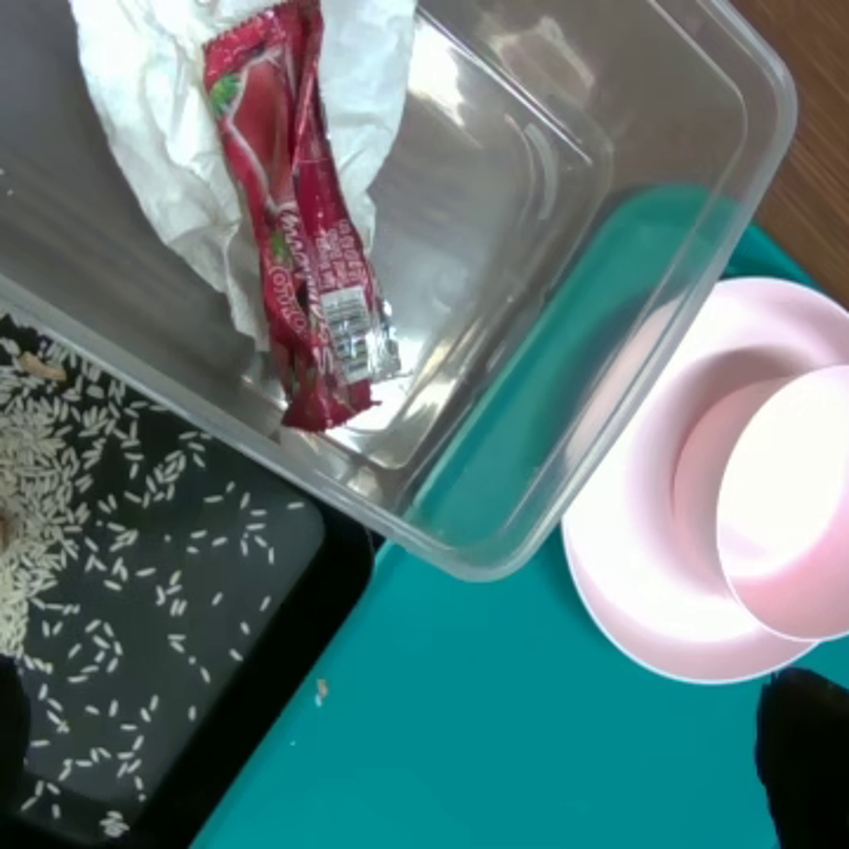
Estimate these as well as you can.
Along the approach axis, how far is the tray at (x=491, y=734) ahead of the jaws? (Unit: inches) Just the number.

7.1

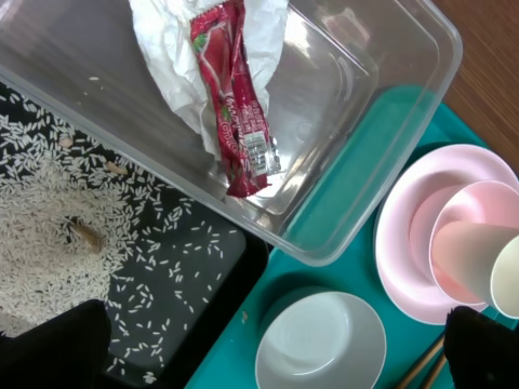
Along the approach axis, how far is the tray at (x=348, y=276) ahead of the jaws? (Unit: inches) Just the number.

8.2

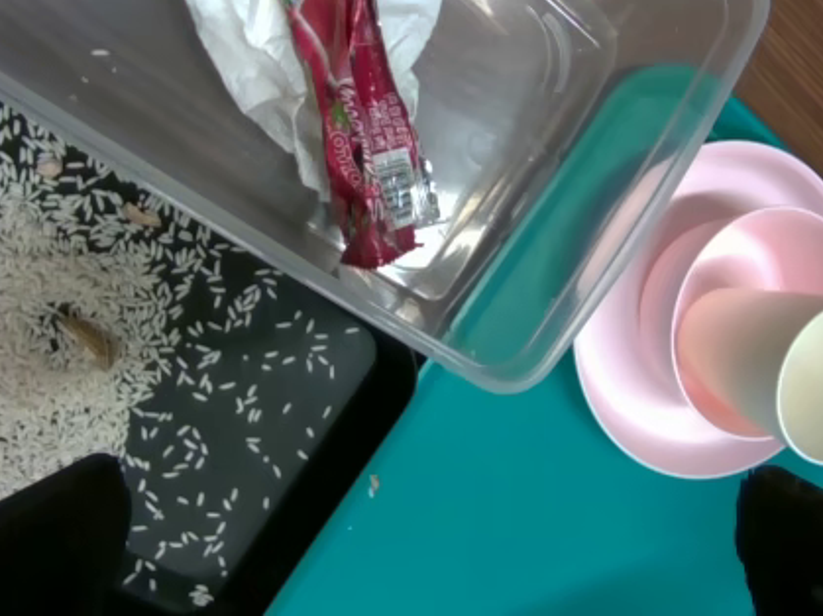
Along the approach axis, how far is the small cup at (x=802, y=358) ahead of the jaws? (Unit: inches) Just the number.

6.8

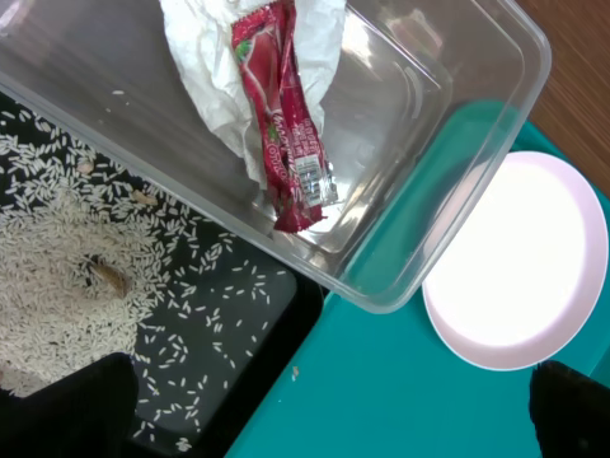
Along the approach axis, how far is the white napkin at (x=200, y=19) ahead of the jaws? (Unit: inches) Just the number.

7.7

